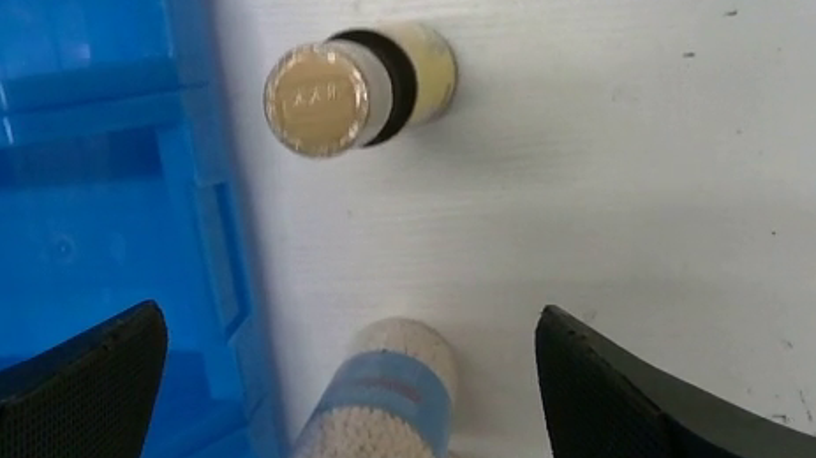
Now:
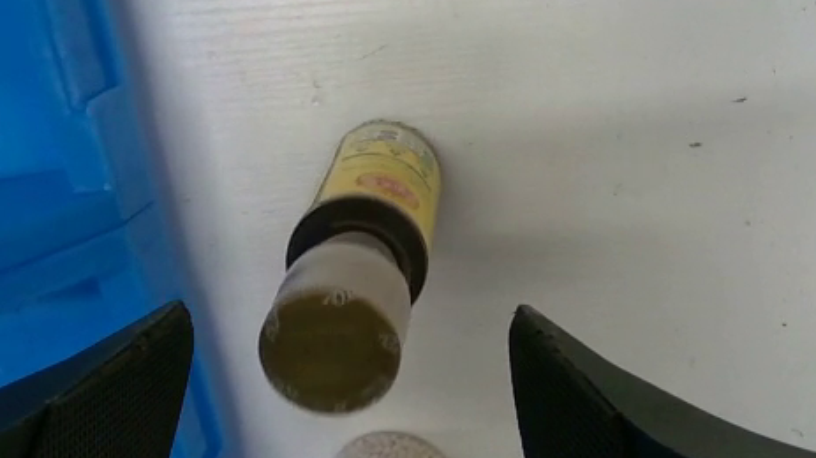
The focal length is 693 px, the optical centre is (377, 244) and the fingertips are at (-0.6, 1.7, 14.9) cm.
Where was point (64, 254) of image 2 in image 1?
[131, 101]
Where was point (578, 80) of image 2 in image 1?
out of view
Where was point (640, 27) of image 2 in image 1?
out of view
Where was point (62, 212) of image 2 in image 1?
[132, 66]
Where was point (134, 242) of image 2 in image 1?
[189, 107]
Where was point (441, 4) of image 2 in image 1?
out of view
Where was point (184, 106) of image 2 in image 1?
[241, 10]
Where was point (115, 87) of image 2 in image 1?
out of view
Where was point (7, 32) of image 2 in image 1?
out of view
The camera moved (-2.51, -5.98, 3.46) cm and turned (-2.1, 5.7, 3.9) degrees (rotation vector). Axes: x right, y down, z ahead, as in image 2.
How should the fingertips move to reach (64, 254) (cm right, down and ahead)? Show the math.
Match in image 1: (131, 101)
Lens distortion: small
Corrected for the turn = (131, 101) rotated by (2.1, -5.7, -3.9) degrees = (37, 88)
Shift in y = 88 - 254 = -166 px
Pixels from centre = 88 - 244 = -156 px
Depth = (focal length * move down - pixels from centre * move ahead) / shift = (693 * (-5.98) - (-156) * 3.46) / (-166) = (-4144.14 - (-539.76)) / (-166) = -3604.38 / (-166) = 21.7 cm
Right of the camera = (x - centre x) * depth / focal length = (64 - 377) * 21.7 / 693 = -9.8 cm
Down from the camera = (y - centre y) * depth / focal length = (254 - 244) * 21.7 / 693 = 0.3 cm
Offset = (right, down, depth) - fingertips = (-9.8, 0.3, 21.7) - (-0.6, 1.7, 14.9) = (-9.2, -1.4, 6.8) cm
Between the fingers? no
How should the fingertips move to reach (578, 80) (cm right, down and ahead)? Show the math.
Match in image 1: out of view, so can't triangulate
Depth by eye: about 25.6 cm
Right of the camera = (x - centre x) * depth / focal length = (578 - 377) * 25.6 / 693 = 7.4 cm
Down from the camera = (y - centre y) * depth / focal length = (80 - 244) * 25.6 / 693 = -6.1 cm
Offset = (right, down, depth) - fingertips = (7.4, -6.1, 25.6) - (-0.6, 1.7, 14.9) = (8.0, -7.8, 10.7) cm
Between the fingers? no
